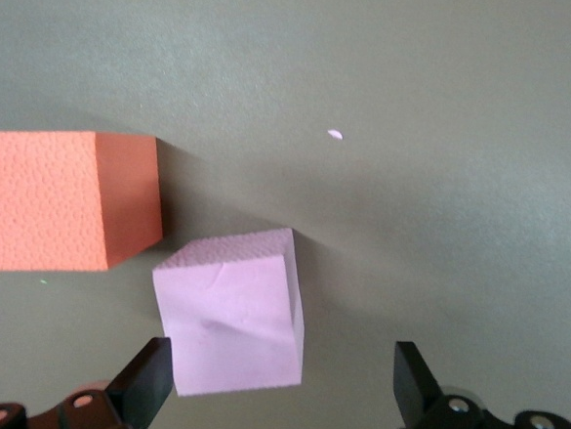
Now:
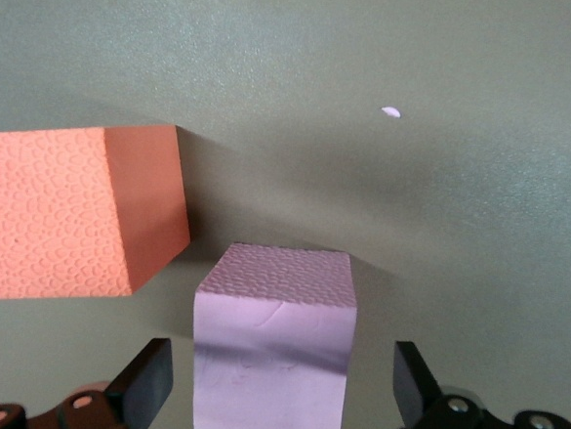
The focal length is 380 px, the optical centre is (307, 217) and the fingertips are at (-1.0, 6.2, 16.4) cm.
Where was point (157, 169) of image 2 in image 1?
[137, 170]
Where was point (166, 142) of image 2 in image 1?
[146, 148]
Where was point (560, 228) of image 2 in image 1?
[475, 236]
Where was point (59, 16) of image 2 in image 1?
[63, 43]
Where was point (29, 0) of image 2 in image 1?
[39, 29]
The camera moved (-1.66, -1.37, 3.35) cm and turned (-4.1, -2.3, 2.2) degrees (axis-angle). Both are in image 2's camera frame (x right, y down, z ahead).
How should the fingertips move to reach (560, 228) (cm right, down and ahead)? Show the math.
Match in image 1: (475, 236)
Lens distortion: small
Without the rotation = (475, 236) rotated by (4.1, 2.3, -2.2) degrees = (494, 202)
Parallax in x = 494 - 560 = -66 px
Pixels from centre = 494 - 307 = 187 px
Depth = (focal length * move right - pixels from centre * move ahead) / parallax = (380 * (-1.66) - 187 * 3.35) / (-66) = (-630.8 - 626.45) / (-66) = -1257.25 / (-66) = 19.0 cm
Right of the camera: about 12.8 cm
Down from the camera: about 0.6 cm
Offset = (right, down, depth) - fingertips = (12.8, 0.6, 19.0) - (-1.0, 6.2, 16.4) = (13.8, -5.6, 2.6) cm
Would the fingertips close on that exact spot? no
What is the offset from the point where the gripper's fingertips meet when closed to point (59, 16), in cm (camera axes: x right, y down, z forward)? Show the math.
Match in image 1: (63, 43)
Lens distortion: small
Without the rotation = (63, 43) rotated by (4.1, 2.3, -2.2) degrees = (69, 23)
Parallax in x = 69 - 59 = 10 px
Pixels from centre = 69 - 307 = -238 px
Depth = (focal length * move right - pixels from centre * move ahead) / parallax = (380 * (-1.66) - (-238) * 3.35) / 10 = (-630.8 - (-797.3)) / 10 = 166.5 / 10 = 16.6 cm
Right of the camera: about -11.0 cm
Down from the camera: about -8.9 cm
Offset = (right, down, depth) - fingertips = (-11.0, -8.9, 16.6) - (-1.0, 6.2, 16.4) = (-10.0, -15.1, 0.2) cm
Would the fingertips close on that exact spot? no
